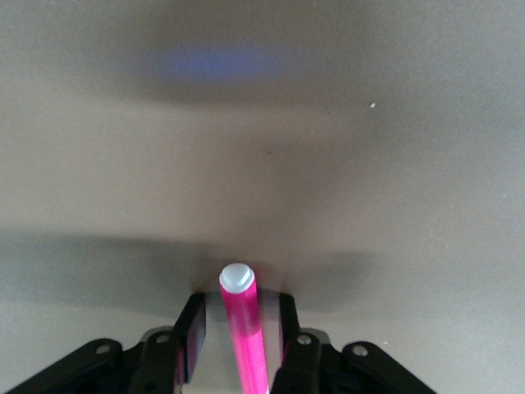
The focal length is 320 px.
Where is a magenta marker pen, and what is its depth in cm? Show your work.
Position in the image: (238, 277)
Endpoints: (231, 332), (261, 326)
Span in the image = sqrt((261 - 231)**2 + (332 - 326)**2) = 31 px
Actual span ~ 1.4 cm
Distance = focal length * actual span / span in the image = 320 * 1.4 / 31 = 14.5 cm
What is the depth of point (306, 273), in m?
0.148
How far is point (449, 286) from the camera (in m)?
0.153
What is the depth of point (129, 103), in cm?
10.7
